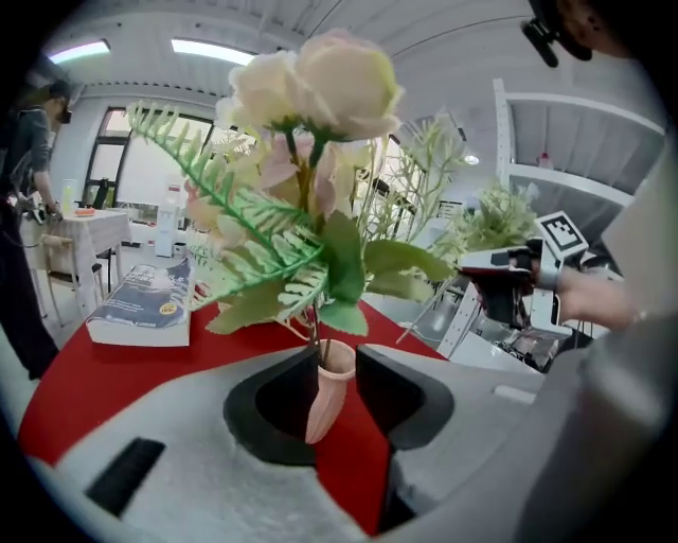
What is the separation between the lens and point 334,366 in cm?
13.5

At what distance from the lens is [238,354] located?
0.22 m

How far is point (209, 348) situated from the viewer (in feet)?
0.69

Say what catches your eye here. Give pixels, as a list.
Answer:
- small pink vase (326,395)
- big cream rose (317,85)

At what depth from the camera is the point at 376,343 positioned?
1.256 feet

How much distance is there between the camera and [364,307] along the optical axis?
595 mm

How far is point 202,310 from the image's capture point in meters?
0.28

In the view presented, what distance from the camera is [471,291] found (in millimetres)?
460
